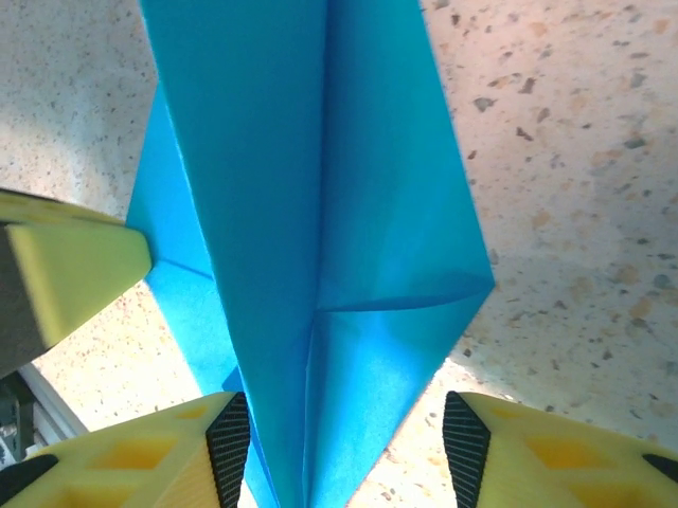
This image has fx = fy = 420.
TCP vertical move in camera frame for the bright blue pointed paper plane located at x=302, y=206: Up
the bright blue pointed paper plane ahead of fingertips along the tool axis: 43 mm
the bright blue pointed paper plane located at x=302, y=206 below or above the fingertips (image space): Above
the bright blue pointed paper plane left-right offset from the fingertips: 12 mm left
